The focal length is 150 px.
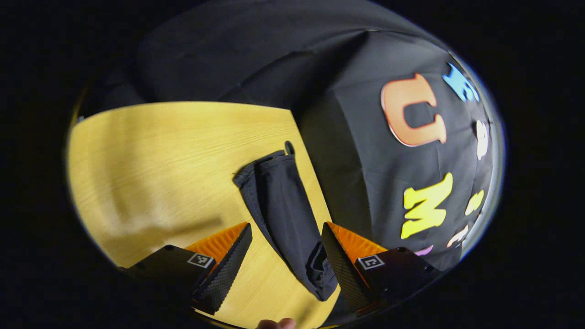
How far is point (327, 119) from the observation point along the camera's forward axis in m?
0.483

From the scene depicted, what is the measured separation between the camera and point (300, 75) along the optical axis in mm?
464

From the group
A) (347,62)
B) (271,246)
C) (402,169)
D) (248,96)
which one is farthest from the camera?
(248,96)

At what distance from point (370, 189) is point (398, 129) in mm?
284

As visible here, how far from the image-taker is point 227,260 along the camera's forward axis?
7.4cm

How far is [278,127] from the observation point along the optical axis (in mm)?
422

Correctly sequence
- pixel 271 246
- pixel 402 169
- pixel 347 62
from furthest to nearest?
pixel 402 169 → pixel 347 62 → pixel 271 246

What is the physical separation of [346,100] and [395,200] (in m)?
0.481

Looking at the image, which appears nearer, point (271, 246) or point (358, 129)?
point (271, 246)

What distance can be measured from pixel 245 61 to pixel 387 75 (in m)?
0.527

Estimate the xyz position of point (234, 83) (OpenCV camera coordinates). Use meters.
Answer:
(-0.236, -0.391, 0.476)

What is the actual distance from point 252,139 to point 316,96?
33.2 cm

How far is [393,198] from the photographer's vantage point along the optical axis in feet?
1.564

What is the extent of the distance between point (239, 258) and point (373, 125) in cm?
53.8

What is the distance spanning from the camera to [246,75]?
451 mm

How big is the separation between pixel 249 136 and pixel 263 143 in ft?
0.149

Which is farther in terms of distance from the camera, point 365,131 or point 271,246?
point 365,131

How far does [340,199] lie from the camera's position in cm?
56.4

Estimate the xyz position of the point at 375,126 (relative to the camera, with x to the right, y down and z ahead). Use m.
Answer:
(0.294, -0.164, 0.434)

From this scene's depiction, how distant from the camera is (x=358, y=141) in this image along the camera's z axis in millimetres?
467

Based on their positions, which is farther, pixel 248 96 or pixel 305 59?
pixel 248 96

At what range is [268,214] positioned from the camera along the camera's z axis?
24.8 centimetres

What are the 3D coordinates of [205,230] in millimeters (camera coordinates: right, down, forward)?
(-119, 99, 160)
